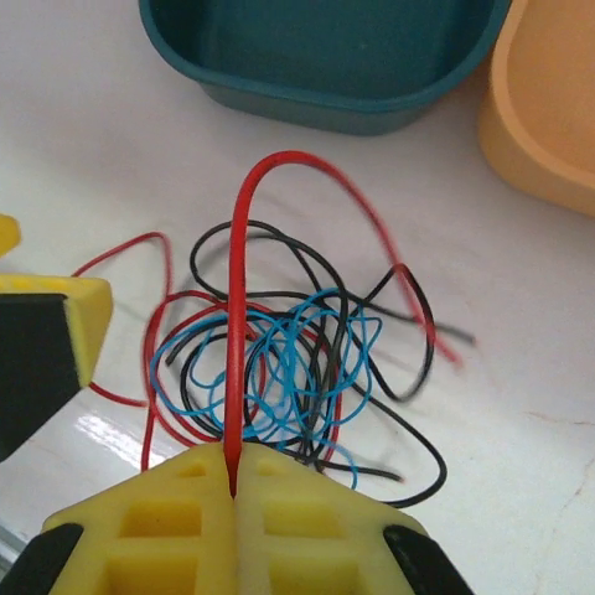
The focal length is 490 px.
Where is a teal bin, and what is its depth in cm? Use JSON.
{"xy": [329, 62], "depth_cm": 27.3}
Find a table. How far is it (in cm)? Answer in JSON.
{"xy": [575, 372], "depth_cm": 24.5}
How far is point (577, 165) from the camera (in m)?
0.245
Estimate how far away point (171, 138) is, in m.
0.293
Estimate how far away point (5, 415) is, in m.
0.149
